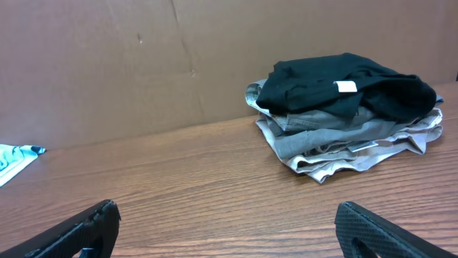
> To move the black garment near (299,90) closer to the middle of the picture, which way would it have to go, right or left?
left
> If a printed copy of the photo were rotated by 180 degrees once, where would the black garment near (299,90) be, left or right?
left
